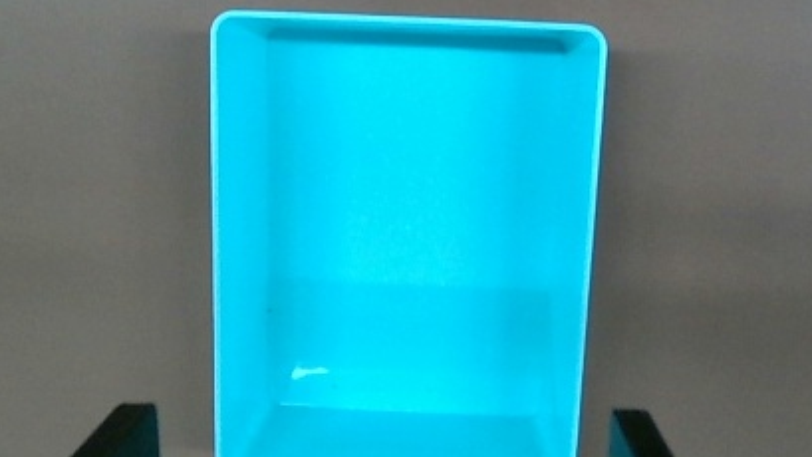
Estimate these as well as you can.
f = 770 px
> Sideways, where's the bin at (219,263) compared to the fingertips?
Best guess: 4.8 in to the left.
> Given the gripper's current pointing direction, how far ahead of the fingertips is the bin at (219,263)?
About 11.9 in along the axis.
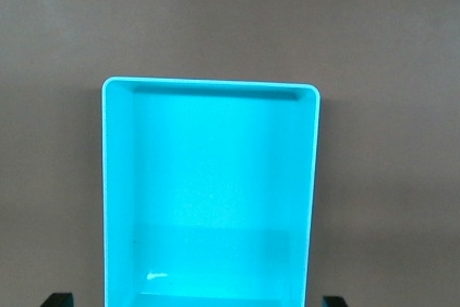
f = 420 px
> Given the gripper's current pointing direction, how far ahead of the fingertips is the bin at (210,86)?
About 14.0 in along the axis.
